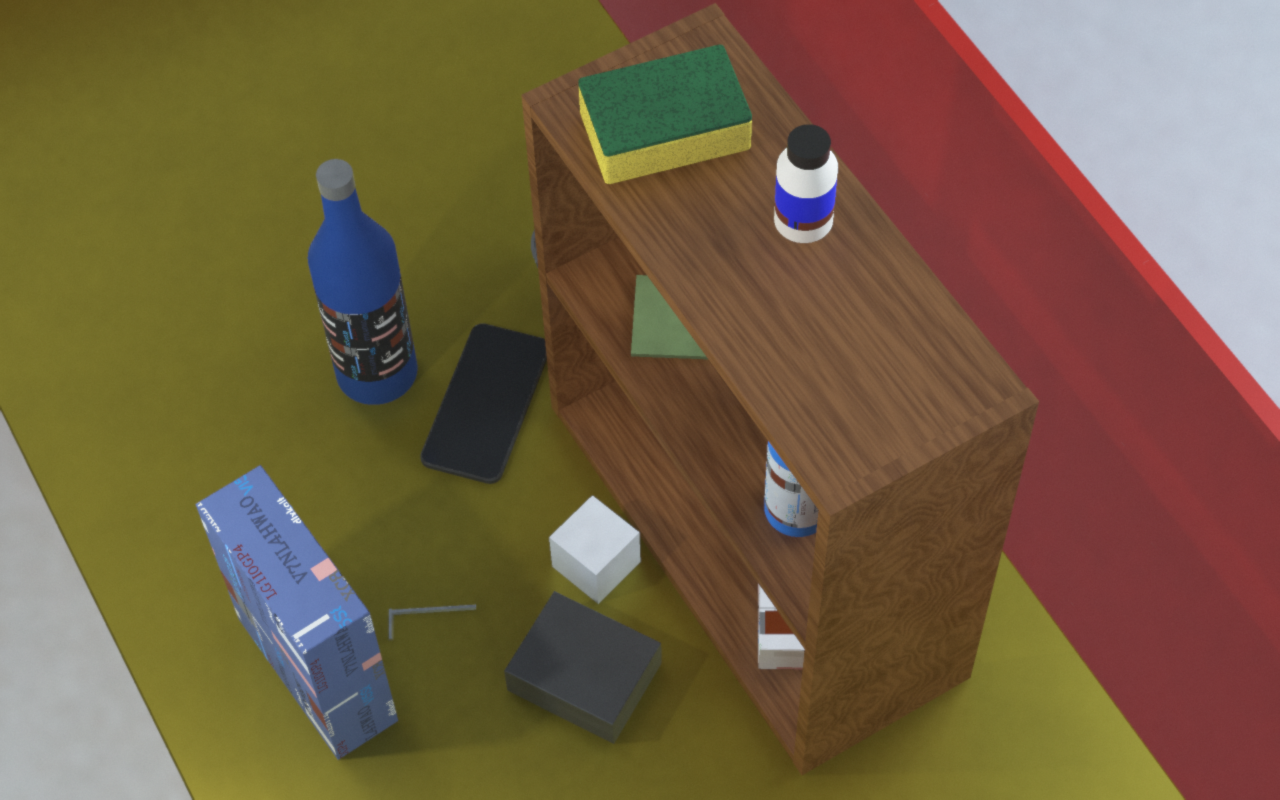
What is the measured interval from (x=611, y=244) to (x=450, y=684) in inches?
15.79

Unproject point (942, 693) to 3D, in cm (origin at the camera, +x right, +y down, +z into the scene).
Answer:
(25.7, 24.9, 196.8)

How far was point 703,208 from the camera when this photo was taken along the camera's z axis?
1681mm

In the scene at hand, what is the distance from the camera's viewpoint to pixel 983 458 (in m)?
1.61

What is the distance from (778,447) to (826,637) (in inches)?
8.01

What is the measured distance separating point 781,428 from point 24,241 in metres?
0.96

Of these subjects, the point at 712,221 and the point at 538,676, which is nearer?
the point at 712,221

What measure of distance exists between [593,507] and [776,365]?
0.44m

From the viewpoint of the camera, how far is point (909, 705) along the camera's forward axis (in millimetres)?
1945

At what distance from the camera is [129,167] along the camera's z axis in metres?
2.28

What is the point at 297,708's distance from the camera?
1.97 metres

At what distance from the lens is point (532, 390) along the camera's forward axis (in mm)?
2126

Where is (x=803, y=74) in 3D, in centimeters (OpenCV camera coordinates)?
(18.2, -36.2, 257.7)

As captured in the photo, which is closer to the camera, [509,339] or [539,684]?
[539,684]

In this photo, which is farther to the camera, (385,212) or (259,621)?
(385,212)

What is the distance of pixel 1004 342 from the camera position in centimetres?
240.5

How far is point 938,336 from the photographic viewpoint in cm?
162.0
